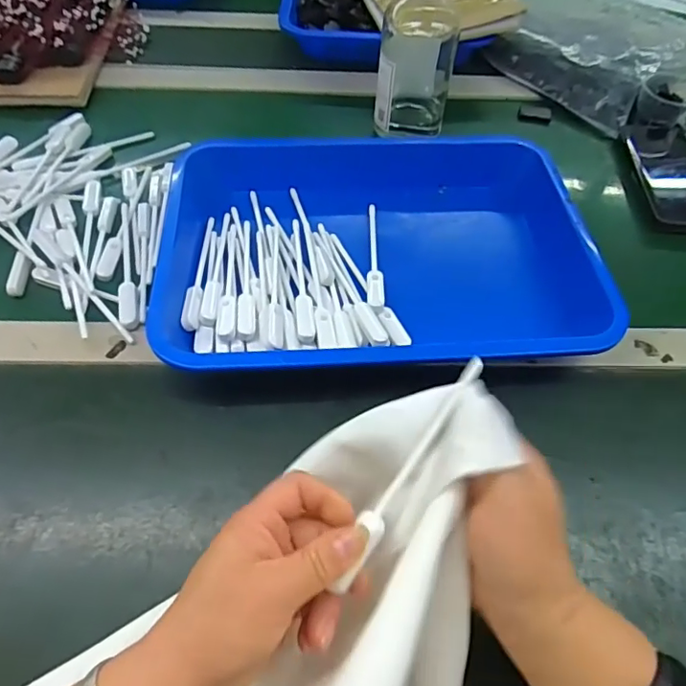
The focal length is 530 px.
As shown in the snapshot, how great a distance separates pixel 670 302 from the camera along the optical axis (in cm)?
52.0

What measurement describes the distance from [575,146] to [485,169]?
166 mm

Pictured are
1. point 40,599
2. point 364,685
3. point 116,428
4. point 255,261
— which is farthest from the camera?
point 255,261

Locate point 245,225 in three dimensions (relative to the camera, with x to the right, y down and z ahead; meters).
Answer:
(-0.092, -0.111, 0.504)

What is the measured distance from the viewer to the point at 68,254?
0.468m

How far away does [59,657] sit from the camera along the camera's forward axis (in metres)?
0.302

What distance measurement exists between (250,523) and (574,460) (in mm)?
248

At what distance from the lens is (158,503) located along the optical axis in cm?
36.2

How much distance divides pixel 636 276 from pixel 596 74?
27.4 cm

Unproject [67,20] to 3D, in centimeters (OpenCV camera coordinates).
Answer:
(-31.9, -37.4, 61.8)

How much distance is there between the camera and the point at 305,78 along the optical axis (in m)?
0.640

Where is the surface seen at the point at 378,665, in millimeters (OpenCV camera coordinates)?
(16, 145, 240)

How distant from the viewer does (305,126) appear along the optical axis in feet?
2.253

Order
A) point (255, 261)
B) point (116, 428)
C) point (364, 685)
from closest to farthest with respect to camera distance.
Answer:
point (364, 685), point (116, 428), point (255, 261)

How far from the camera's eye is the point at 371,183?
0.557 meters

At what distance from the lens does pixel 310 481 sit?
0.946 feet

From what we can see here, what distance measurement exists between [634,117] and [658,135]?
0.039 meters

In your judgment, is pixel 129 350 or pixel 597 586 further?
pixel 129 350

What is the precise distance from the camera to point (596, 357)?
446mm

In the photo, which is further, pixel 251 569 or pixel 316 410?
pixel 316 410

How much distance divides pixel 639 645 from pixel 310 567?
164mm

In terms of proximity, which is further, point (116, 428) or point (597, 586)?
point (116, 428)

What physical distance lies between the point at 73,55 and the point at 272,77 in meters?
0.229
